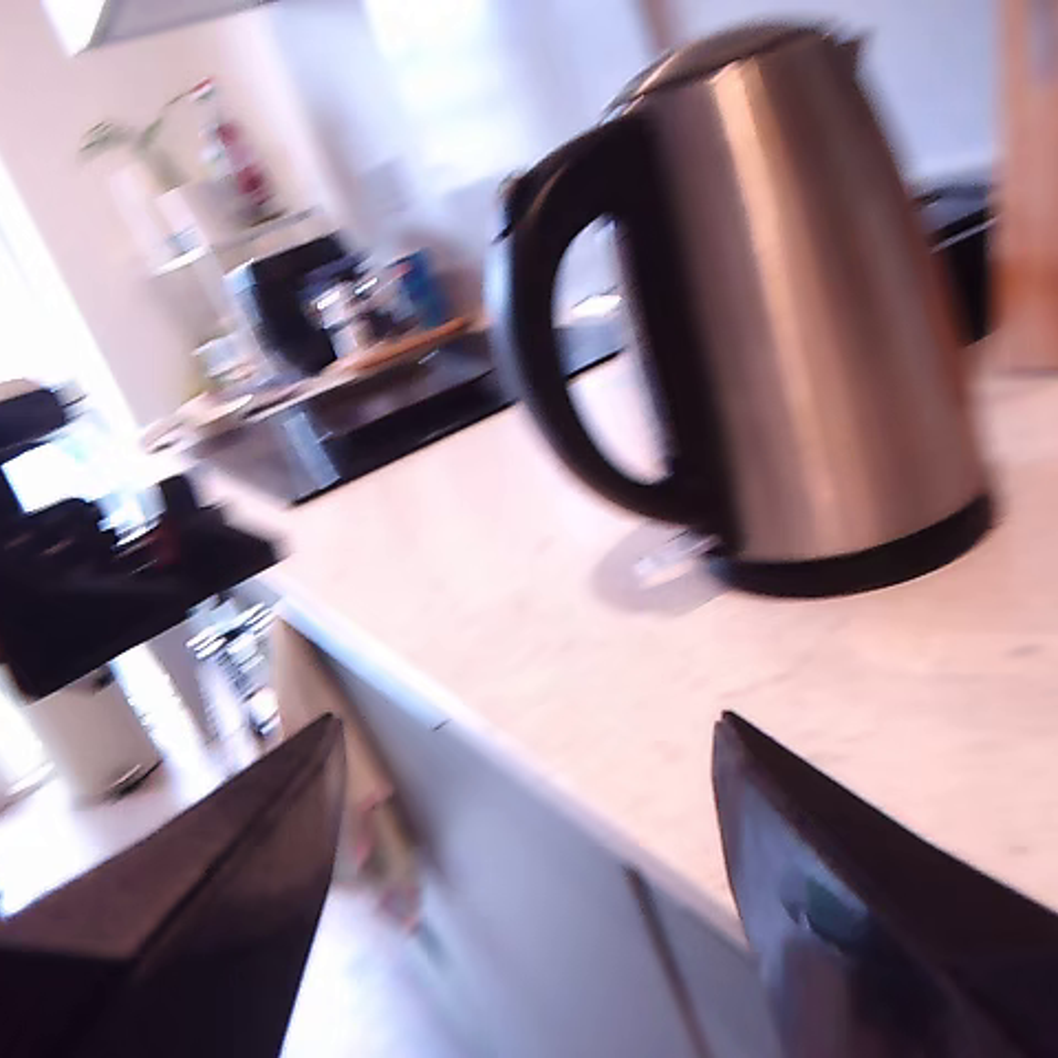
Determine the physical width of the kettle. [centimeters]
20.4 centimeters.
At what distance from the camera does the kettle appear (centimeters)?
44.0 centimeters.
